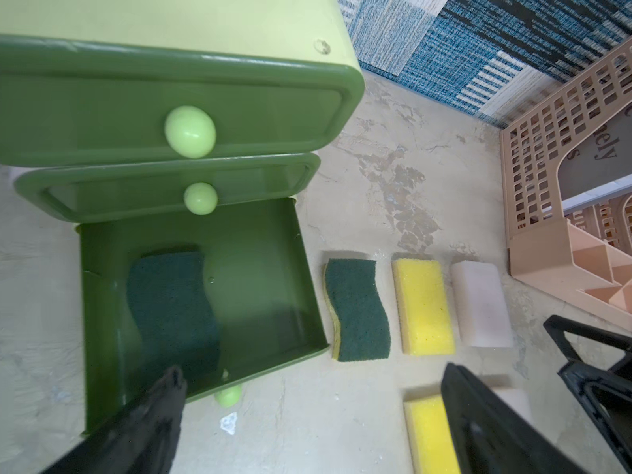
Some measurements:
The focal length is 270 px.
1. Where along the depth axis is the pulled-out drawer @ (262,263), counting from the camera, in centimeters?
31.2 centimeters
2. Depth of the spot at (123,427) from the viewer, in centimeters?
6.8 centimeters
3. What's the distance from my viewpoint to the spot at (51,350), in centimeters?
23.7 centimeters
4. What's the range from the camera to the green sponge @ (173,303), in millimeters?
261 millimeters
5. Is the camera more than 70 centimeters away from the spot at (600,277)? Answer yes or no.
no
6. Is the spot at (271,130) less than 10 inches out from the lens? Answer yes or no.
yes
